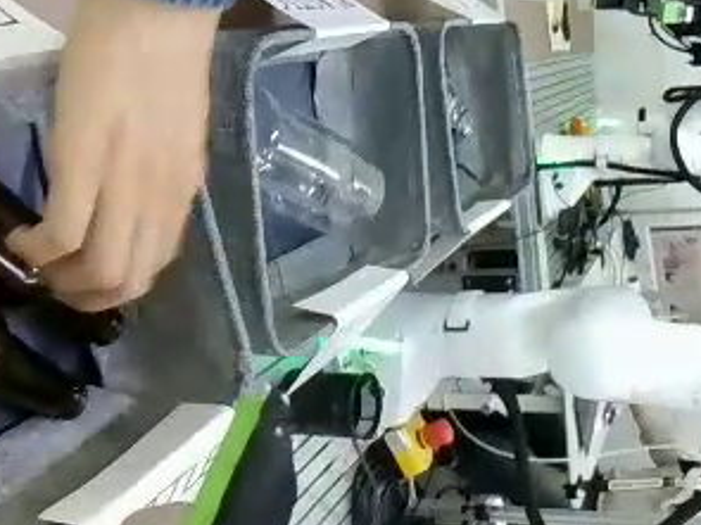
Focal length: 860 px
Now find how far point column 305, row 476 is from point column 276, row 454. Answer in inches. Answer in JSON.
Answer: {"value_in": 37.8}
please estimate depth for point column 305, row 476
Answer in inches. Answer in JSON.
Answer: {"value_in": 42.1}
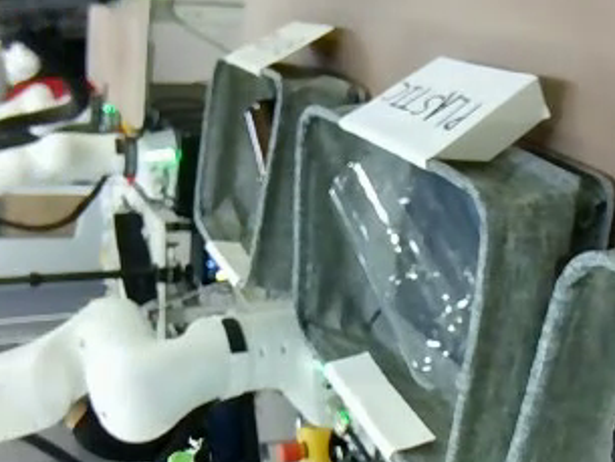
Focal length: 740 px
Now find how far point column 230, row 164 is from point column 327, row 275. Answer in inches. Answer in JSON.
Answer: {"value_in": 10.7}
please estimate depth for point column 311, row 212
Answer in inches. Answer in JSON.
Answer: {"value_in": 24.2}
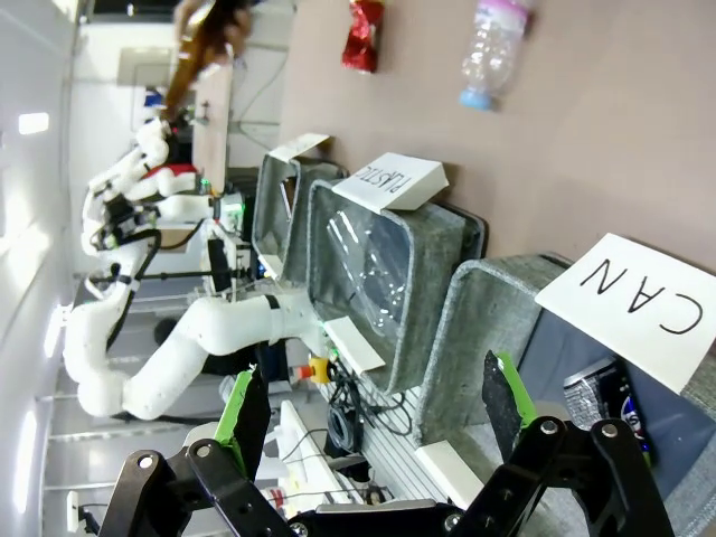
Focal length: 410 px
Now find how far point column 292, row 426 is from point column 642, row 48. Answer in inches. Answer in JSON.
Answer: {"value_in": 42.3}
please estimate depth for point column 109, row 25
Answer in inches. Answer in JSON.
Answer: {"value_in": 141.2}
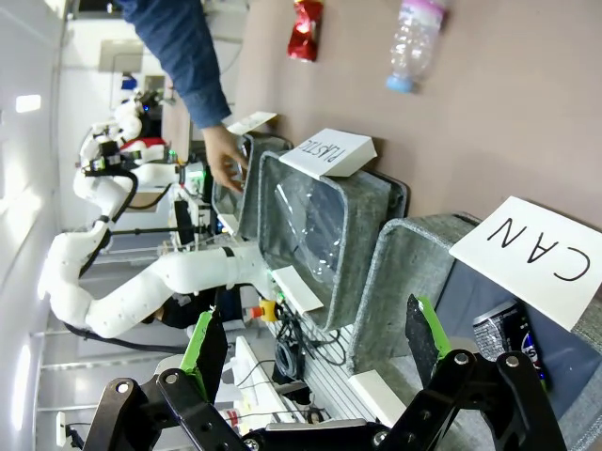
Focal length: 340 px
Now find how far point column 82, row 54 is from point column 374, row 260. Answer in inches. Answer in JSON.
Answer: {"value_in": 207.2}
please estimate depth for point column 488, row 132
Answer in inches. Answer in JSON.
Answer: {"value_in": 11.7}
